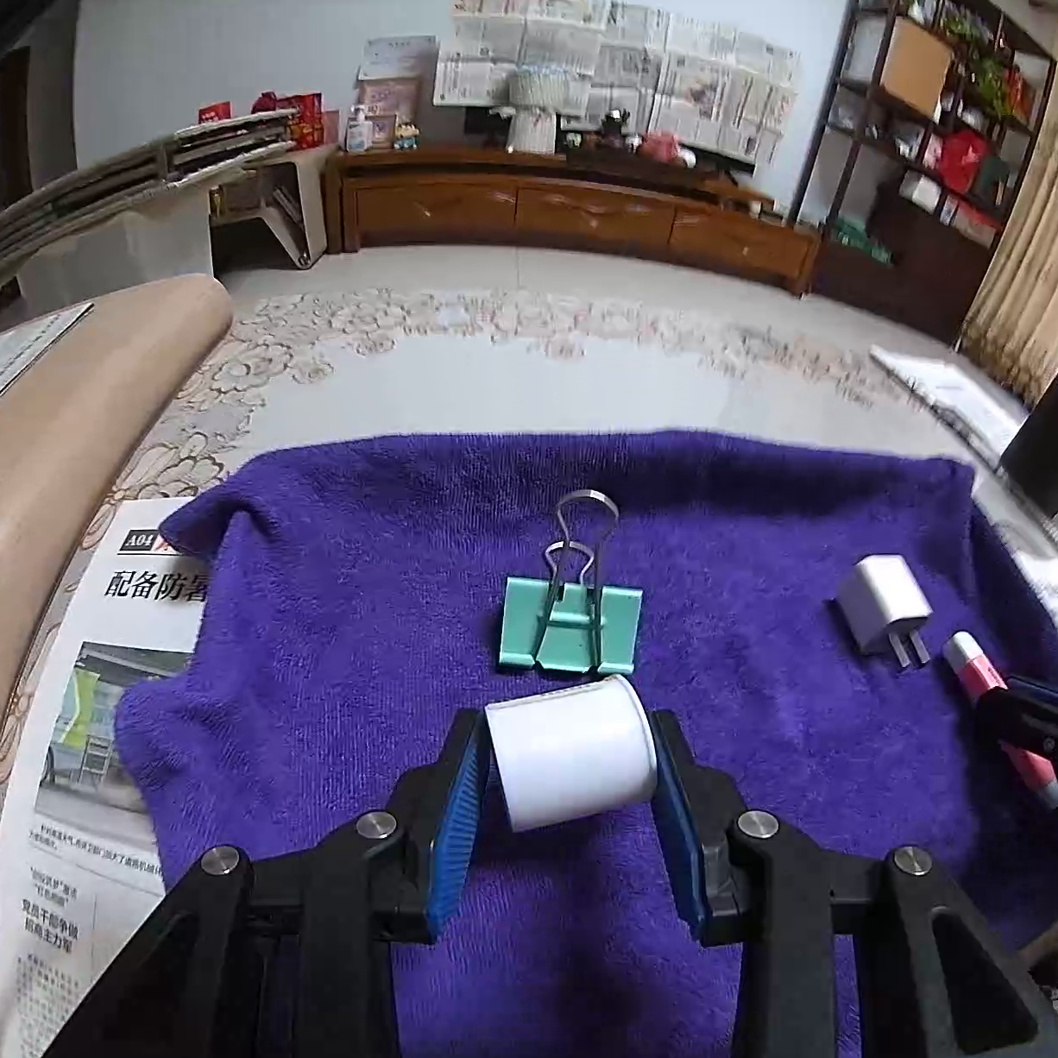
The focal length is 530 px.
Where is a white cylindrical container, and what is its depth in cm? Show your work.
Location: (575, 752)
Endpoints: (498, 769), (650, 734)
Size in the image = √((650 − 498)² + (769 − 734)²) = 156 px
Real size ≈ 3.2 cm
Depth = focal length × real size / size in the image = 530 × 3.2 / 156 = 10.9 cm
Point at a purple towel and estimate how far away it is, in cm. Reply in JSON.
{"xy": [359, 561], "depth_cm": 17.0}
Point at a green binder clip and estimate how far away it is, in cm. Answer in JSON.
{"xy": [551, 615], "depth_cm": 15.6}
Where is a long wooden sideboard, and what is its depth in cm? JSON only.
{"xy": [431, 194], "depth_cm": 138.1}
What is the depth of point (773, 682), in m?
0.169
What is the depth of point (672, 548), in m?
0.201
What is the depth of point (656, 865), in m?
0.129
